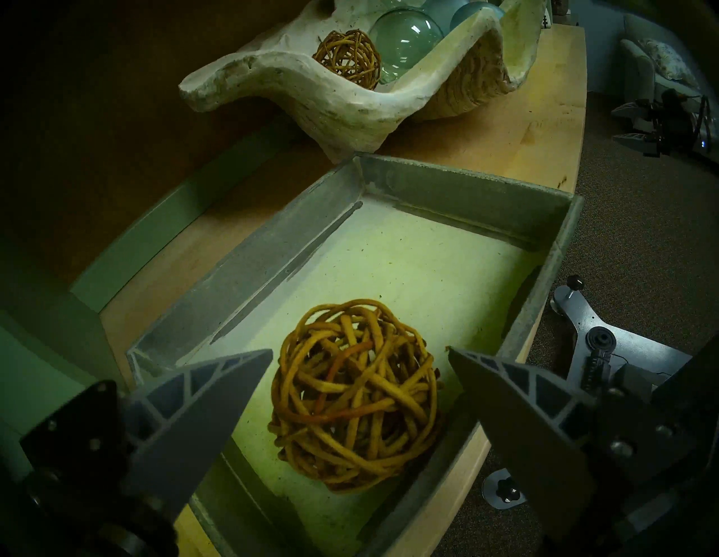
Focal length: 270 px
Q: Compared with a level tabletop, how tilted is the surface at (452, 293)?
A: 1°
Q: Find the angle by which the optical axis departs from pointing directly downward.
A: 42°
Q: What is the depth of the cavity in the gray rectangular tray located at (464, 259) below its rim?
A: 0.047 m
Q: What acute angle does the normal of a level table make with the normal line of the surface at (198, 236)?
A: 0°
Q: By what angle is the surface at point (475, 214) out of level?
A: 83°
